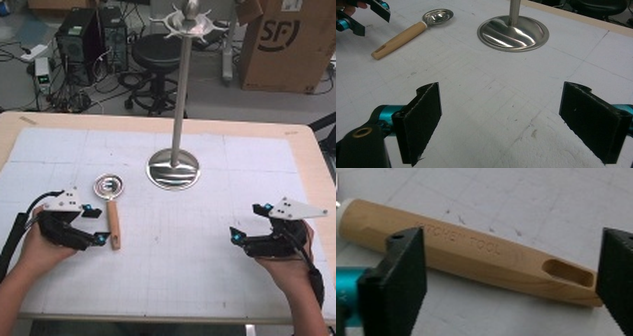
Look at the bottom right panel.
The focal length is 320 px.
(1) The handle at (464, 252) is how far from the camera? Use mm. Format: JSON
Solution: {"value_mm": 133}
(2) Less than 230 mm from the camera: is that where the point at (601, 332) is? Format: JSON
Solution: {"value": true}
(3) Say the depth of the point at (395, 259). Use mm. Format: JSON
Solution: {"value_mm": 75}
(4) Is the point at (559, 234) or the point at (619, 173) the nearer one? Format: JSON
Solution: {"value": "point at (559, 234)"}
